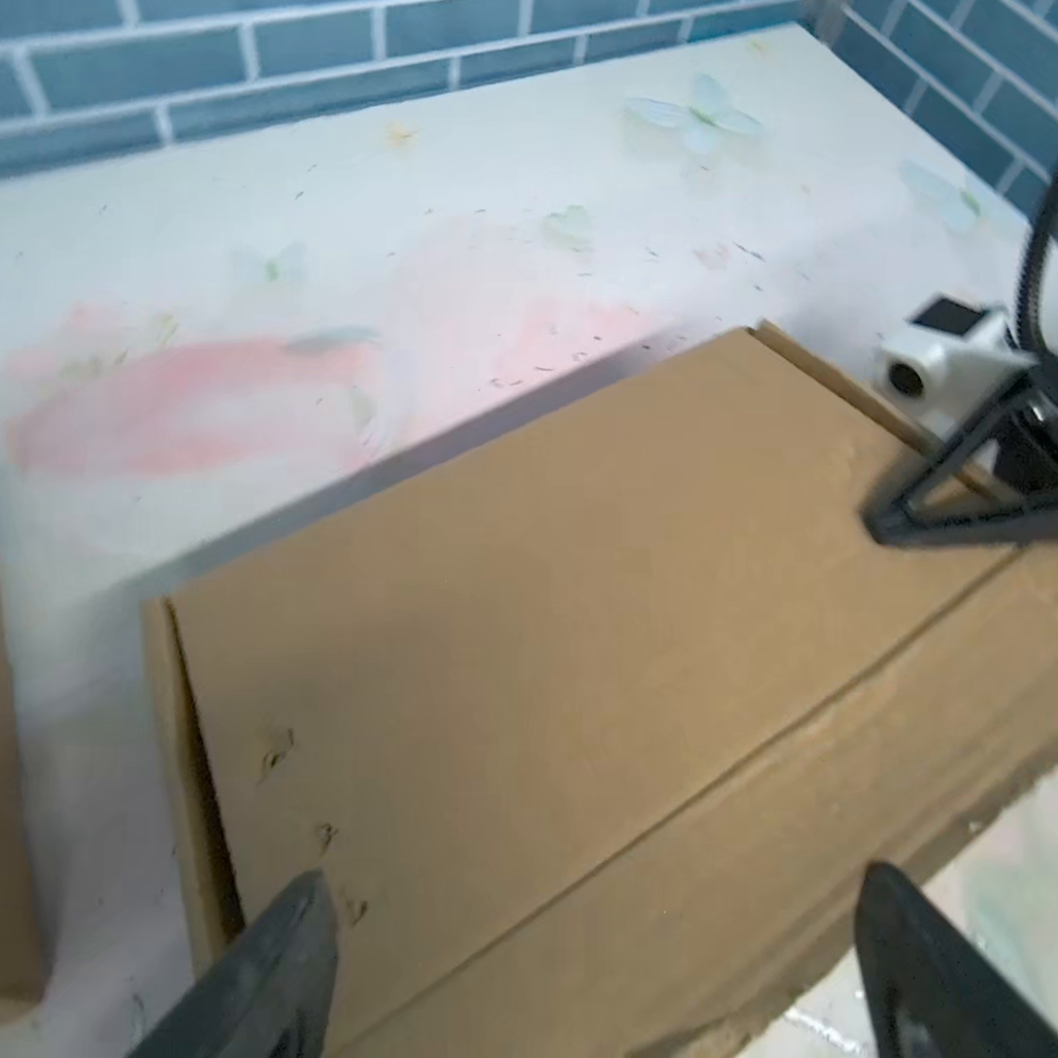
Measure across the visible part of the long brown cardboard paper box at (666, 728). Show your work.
True span: about 21.0 cm
Endpoints: (525, 426), (792, 996)
Span in pixels = sqrt((792 - 525)^2 + (996 - 426)^2) = 629 px
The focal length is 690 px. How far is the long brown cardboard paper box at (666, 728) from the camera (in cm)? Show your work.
Depth = focal length * true span / span in pixels = 690 * 21.0 / 629 = 23.0 cm
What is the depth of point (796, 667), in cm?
22.0
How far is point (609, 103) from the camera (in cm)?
56.6
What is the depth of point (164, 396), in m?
0.354
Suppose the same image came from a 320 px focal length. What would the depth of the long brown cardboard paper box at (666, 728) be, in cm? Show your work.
Depth = focal length * true span / span in pixels = 320 * 21.0 / 629 = 10.7 cm
